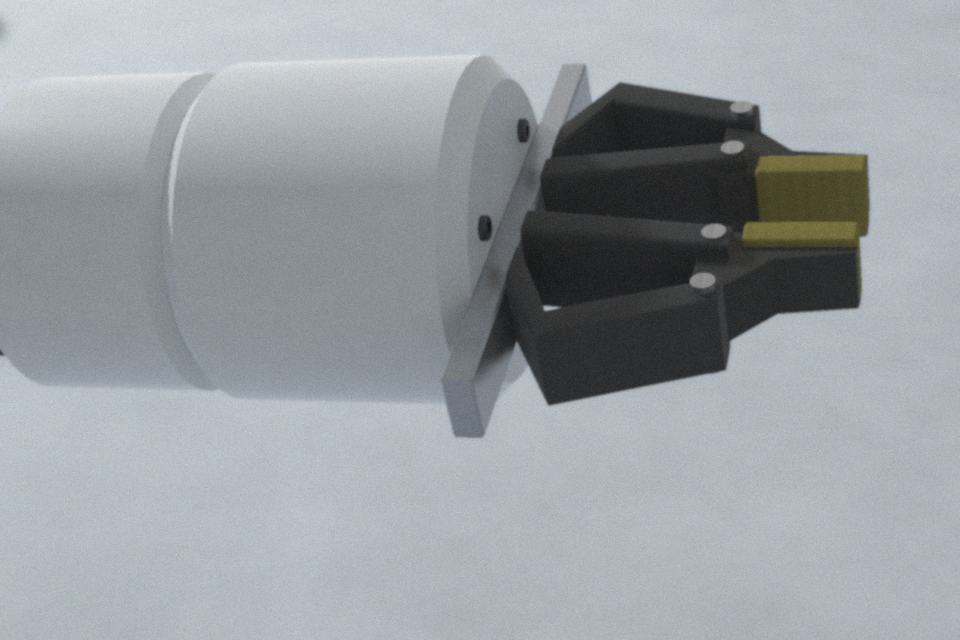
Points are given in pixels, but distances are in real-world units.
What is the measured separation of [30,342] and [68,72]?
0.465m

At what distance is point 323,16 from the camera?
847 mm

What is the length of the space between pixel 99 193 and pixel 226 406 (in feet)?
0.815

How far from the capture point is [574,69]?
379 mm

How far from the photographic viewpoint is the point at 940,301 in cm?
64.1

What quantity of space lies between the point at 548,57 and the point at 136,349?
0.496 metres

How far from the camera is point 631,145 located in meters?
0.367

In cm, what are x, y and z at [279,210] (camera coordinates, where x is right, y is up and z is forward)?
(-3.8, 2.0, 32.2)

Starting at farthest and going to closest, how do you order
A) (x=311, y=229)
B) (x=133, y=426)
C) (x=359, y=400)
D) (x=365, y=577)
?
(x=133, y=426), (x=365, y=577), (x=359, y=400), (x=311, y=229)

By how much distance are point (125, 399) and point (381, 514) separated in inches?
4.17

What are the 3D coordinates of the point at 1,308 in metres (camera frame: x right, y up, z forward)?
(-0.096, 0.002, 0.346)

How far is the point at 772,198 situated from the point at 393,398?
84 millimetres

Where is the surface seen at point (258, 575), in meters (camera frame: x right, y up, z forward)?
(-0.065, -0.075, 0.508)

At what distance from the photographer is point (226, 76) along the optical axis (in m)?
0.344

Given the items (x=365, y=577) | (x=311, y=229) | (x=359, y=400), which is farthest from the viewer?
(x=365, y=577)

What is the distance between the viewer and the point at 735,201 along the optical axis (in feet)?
1.114

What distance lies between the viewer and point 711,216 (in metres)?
0.344

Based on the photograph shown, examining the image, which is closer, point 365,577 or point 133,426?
point 365,577

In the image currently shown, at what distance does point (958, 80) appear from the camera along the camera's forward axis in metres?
0.800

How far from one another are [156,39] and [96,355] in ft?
1.635

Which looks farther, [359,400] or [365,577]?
[365,577]

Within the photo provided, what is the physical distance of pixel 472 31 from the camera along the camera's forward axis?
0.835 m
